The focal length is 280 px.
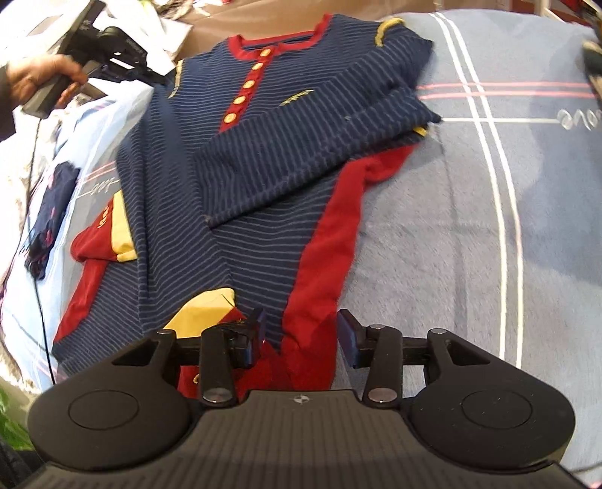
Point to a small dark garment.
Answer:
(49, 210)

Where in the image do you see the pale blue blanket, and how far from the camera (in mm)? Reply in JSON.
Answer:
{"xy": [470, 225], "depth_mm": 149}

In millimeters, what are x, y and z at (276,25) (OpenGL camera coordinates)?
(-104, 805, -763)

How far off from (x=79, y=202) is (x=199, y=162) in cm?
31.3

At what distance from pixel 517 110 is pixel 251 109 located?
0.244 meters

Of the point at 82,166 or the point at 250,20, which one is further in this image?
the point at 250,20

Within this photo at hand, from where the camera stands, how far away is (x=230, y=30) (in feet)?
2.513

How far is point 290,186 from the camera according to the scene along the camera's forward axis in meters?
0.195

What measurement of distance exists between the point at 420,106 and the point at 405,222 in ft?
0.294

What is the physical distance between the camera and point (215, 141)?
0.240 metres

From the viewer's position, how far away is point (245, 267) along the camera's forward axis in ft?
0.633

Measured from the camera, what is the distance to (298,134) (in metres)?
0.209

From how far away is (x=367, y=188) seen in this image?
0.600 ft

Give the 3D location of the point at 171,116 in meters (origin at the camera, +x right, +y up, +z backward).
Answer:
(-0.170, 0.169, -0.295)

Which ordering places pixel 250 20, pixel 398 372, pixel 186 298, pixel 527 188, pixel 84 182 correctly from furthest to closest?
pixel 250 20 → pixel 84 182 → pixel 186 298 → pixel 527 188 → pixel 398 372

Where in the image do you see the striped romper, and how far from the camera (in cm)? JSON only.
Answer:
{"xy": [240, 180], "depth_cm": 22.0}

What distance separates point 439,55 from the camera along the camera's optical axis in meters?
0.201

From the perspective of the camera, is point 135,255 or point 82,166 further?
point 82,166

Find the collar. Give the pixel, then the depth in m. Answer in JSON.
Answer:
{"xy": [278, 41], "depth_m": 0.286}

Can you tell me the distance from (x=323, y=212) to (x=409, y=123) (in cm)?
8.9

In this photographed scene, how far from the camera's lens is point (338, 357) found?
151 millimetres
